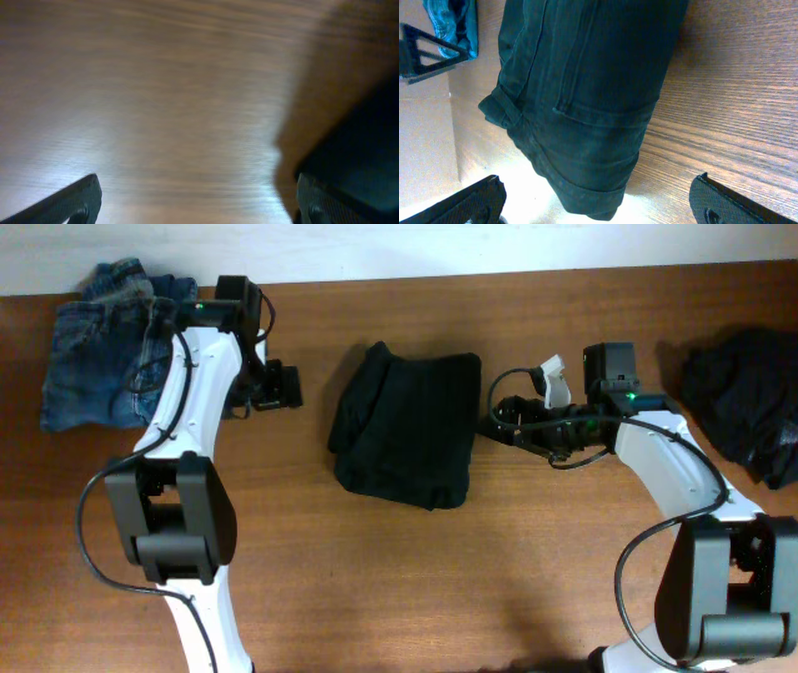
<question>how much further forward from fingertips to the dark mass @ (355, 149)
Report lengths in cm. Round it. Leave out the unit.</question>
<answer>8</answer>
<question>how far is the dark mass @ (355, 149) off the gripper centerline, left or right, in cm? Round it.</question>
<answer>right by 14</answer>
